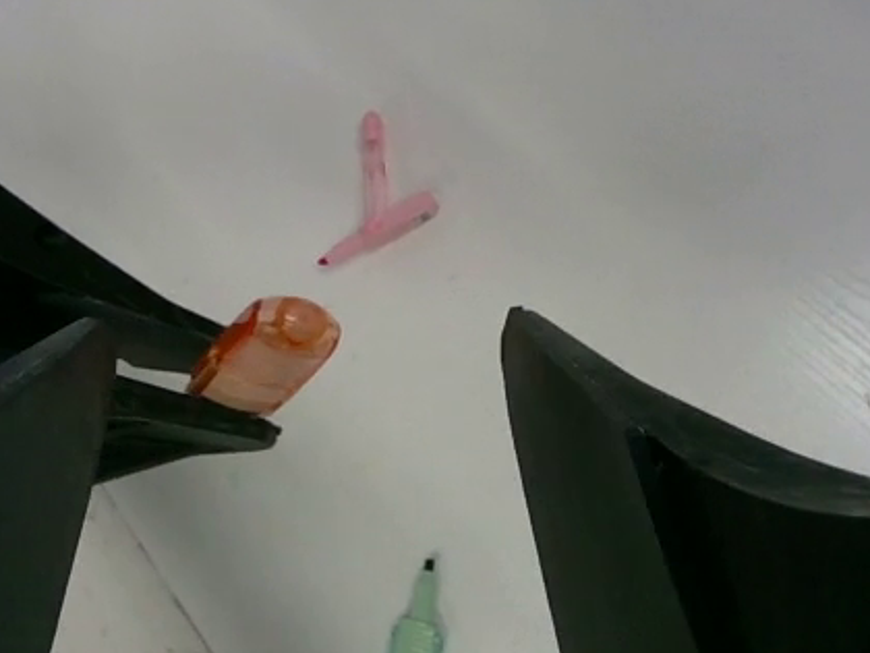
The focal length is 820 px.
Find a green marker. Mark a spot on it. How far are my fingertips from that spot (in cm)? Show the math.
Where the fingertips would meet: pixel (306, 329), depth ~ 14.9 cm
Green marker: pixel (417, 637), depth ~ 42.4 cm
Ahead = object depth - fingertip depth = 42.4 - 14.9 = 27.5 cm
Right of the fingertips ~ 4.8 cm
Down from the fingertips ~ 19.6 cm
Distance = sqrt(ahead**2 + right**2 + down**2) = sqrt(27.5**2 + 4.8**2 + 19.6**2) = 34.1 cm
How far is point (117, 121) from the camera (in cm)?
60.7
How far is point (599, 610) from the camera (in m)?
0.10
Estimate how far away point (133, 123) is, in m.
0.60
